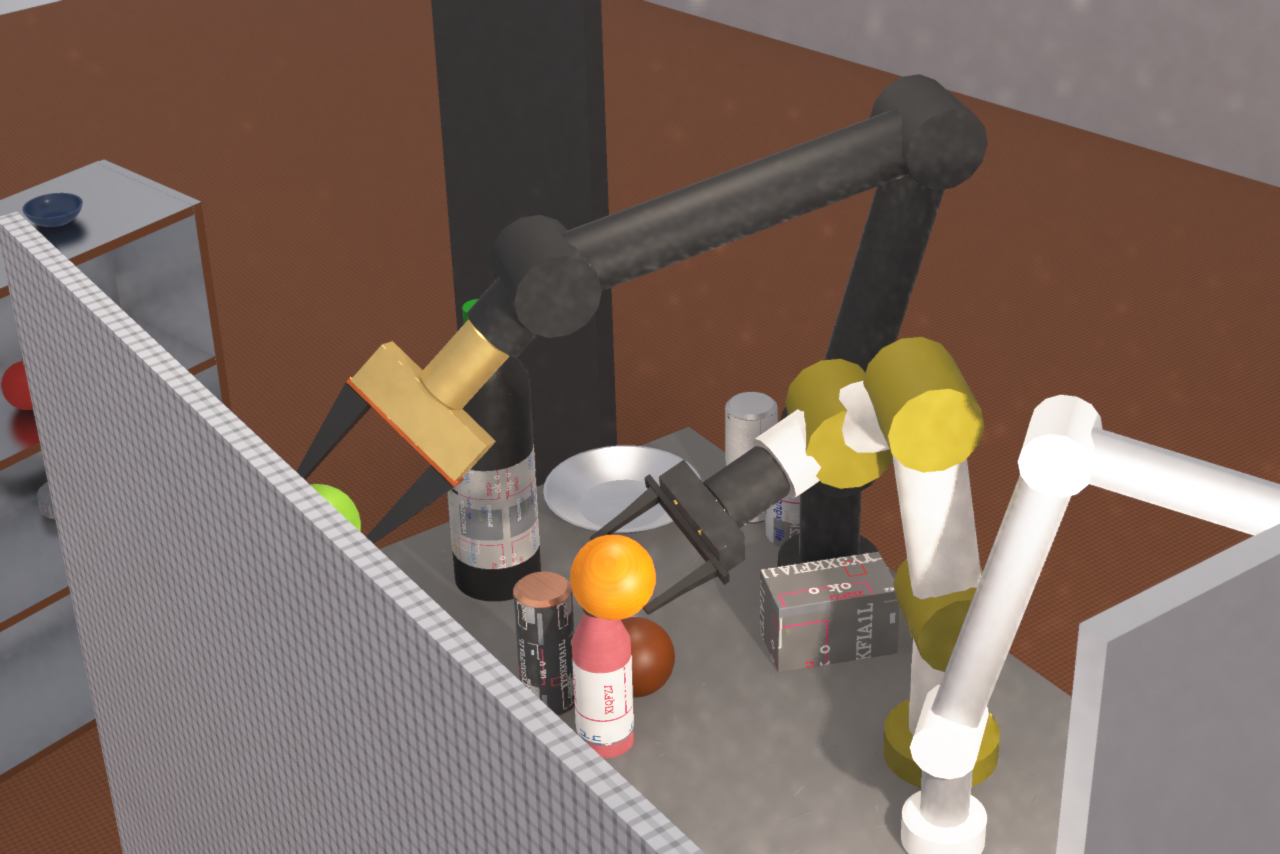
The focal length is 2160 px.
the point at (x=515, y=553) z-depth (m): 2.13
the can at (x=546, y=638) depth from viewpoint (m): 1.95
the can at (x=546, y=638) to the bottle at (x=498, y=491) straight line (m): 0.20
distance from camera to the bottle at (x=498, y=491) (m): 2.09
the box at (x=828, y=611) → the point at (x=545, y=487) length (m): 0.40
